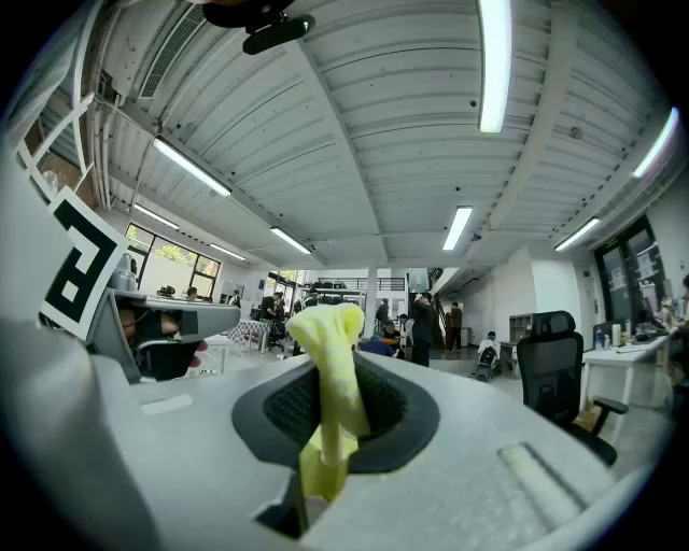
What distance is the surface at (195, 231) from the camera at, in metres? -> 3.7 m
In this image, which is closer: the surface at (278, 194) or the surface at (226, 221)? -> The surface at (278, 194)
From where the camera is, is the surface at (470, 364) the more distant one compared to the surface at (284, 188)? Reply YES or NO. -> YES
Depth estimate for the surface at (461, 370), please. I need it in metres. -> 2.8 m
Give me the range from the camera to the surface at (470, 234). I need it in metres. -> 2.7 m
